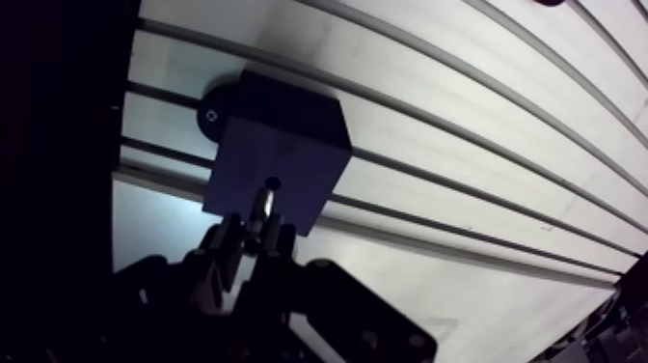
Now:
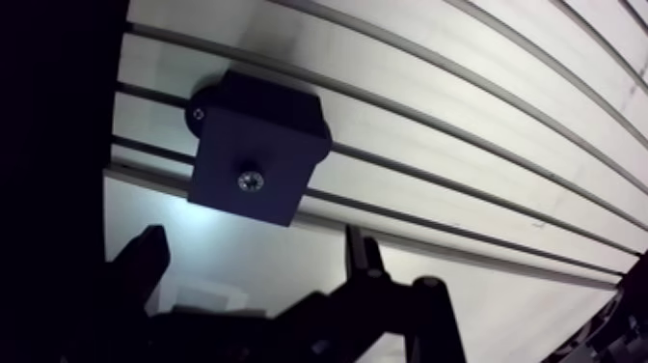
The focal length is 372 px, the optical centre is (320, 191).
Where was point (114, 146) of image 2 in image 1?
[123, 147]
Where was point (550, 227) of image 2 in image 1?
[558, 230]
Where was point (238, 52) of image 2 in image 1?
[256, 52]
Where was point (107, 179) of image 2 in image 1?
[116, 182]
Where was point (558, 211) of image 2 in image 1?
[567, 216]
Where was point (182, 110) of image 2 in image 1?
[194, 111]
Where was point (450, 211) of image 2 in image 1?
[463, 215]
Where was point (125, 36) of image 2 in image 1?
[137, 32]
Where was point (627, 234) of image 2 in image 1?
[629, 237]
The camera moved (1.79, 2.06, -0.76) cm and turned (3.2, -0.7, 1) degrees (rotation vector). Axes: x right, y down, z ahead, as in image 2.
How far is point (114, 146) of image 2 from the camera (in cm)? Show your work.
Match in image 1: (123, 147)
Lens distortion: too large to triangulate
Estimated depth: about 28.5 cm
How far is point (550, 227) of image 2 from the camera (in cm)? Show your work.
Match in image 1: (558, 230)
Lens distortion: too large to triangulate
Estimated depth: about 38.9 cm
